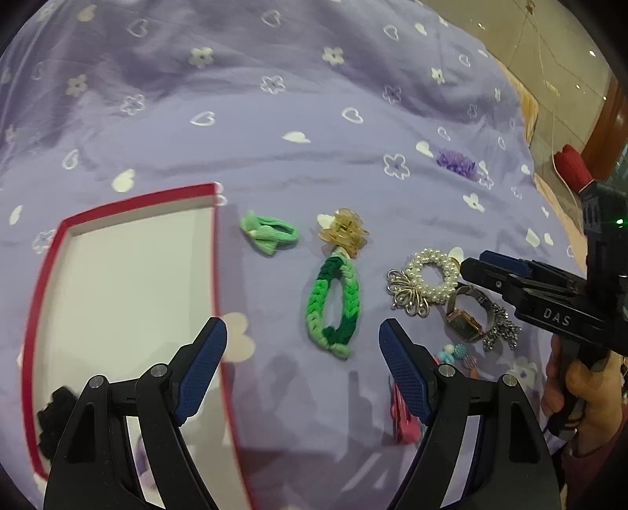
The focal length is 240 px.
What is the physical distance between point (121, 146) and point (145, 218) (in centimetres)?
16.1

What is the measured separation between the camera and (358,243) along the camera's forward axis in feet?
0.722

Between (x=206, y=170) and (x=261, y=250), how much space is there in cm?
13.6

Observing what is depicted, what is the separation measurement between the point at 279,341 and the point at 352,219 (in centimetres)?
11.9

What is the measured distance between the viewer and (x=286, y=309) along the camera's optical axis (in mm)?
184

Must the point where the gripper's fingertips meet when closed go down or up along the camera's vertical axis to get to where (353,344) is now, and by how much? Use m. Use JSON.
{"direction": "down", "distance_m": 0.030}

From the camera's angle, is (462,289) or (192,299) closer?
(192,299)

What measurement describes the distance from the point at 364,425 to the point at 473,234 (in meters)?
0.267

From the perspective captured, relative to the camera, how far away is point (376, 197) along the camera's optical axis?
266 mm

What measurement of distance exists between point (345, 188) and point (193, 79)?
325mm

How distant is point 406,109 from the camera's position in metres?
0.412

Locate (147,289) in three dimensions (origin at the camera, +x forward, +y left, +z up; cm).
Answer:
(17.8, 13.4, -2.7)

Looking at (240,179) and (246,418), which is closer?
(246,418)

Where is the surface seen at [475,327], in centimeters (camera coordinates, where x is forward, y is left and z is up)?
(17.2, -15.5, -6.3)

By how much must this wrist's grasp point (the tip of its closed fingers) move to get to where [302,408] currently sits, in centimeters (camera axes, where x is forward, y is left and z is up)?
(0.9, 0.0, -6.6)

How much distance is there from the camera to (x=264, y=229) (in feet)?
0.676

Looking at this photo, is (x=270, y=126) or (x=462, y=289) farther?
(x=270, y=126)

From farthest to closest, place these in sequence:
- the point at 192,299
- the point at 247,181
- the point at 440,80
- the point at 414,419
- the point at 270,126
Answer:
the point at 440,80
the point at 270,126
the point at 247,181
the point at 192,299
the point at 414,419

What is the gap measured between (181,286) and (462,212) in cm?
35.0

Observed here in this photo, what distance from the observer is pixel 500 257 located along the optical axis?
0.182 meters

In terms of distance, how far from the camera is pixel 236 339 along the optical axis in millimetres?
164

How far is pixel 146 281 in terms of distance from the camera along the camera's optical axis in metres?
0.182

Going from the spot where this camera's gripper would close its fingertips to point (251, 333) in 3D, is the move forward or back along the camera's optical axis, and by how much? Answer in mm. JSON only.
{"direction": "forward", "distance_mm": 38}

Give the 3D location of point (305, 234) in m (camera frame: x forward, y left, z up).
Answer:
(0.228, -0.002, 0.022)

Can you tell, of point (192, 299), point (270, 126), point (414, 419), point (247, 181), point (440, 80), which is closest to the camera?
point (414, 419)

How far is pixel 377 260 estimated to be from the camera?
0.723ft

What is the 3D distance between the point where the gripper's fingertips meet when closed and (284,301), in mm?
59
